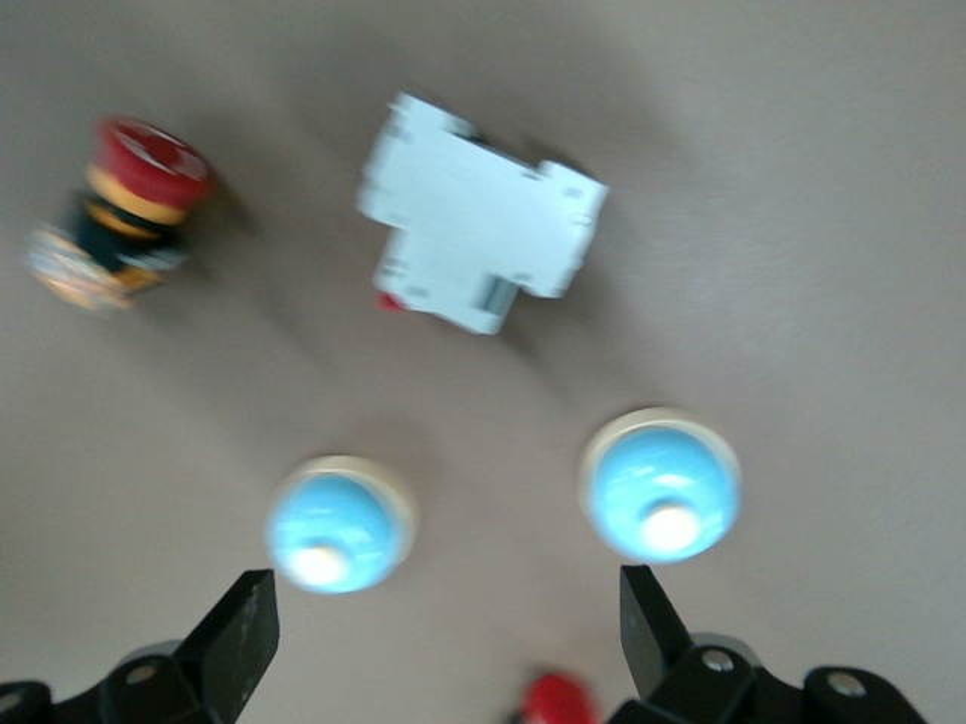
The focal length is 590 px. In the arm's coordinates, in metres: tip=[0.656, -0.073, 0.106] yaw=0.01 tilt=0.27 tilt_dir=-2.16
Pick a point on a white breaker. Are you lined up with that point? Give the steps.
White breaker: pixel (488, 227)
Where the gripper would land: (496, 416)
Error right in the image: about 0.003 m
Error up in the image: about 0.088 m
Image right, in the arm's axes = (cos(yaw), sin(yaw)) = (cos(0.01), sin(0.01)) = (1.000, 0.010)
Image up, in the arm's axes = (-sin(yaw), cos(yaw)) = (-0.010, 1.000)
Move = error right * image right + error up * image up = 0.003 * (1.000, 0.010) + 0.088 * (-0.010, 1.000) = (0.002, 0.088) m
New position = tip + move = (0.656, -0.073) + (0.002, 0.088) = (0.658, 0.015) m
Length of the move = sqrt(0.002^2 + 0.088^2) = 0.088 m
Lined up (within 0.02 m)? 0.088 >= 0.02, so no
